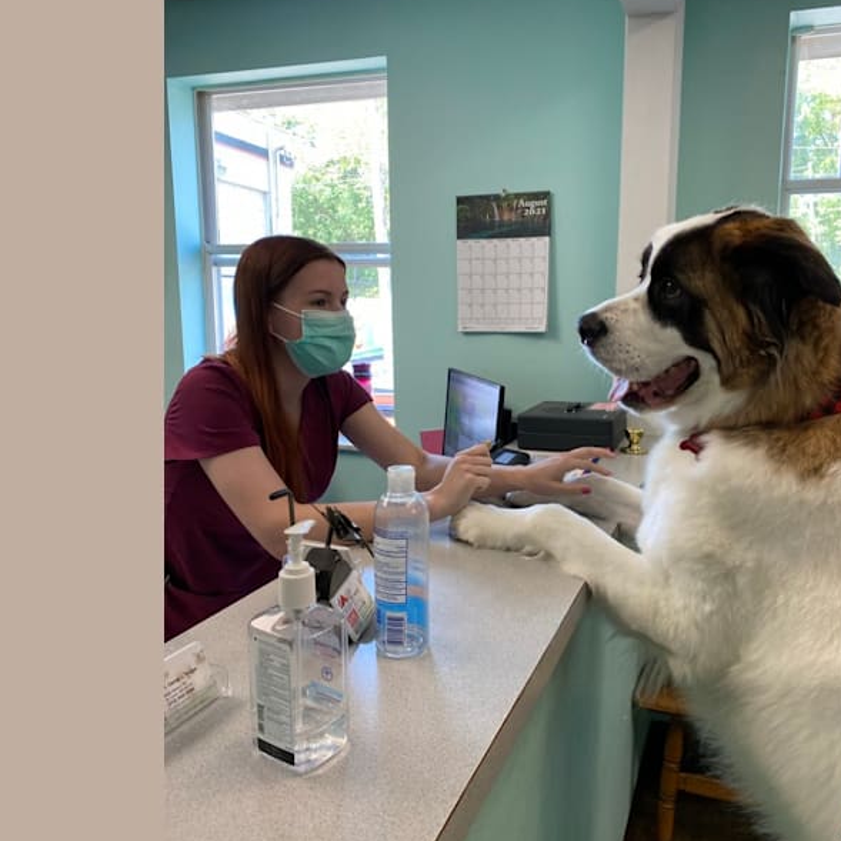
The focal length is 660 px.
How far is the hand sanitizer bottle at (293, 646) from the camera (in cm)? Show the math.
Edges: (297, 522), (302, 773)
True size ≈ 22.9 cm
Size in pixels = √((302 − 297)² + (773 − 522)²) = 251 px
Distance = focal length × true size / size in pixels = 660 × 22.9 / 251 = 60.2 cm
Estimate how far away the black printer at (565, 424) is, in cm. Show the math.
Edges: (516, 426), (627, 426)
True size ≈ 38.7 cm
Size in pixels = 627 − 516 = 111 px
Distance = focal length × true size / size in pixels = 660 × 38.7 / 111 = 230.1 cm
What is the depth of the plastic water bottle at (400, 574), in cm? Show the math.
Edges: (401, 465), (399, 659)
True size ≈ 23.7 cm
Size in pixels = √((401 − 399)² + (659 − 465)²) = 194 px
Distance = focal length × true size / size in pixels = 660 × 23.7 / 194 = 80.6 cm
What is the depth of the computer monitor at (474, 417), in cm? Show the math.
Edges: (450, 367), (450, 457)
True size ≈ 37.6 cm
Size in pixels = 457 − 367 = 90 px
Distance = focal length × true size / size in pixels = 660 × 37.6 / 90 = 275.7 cm
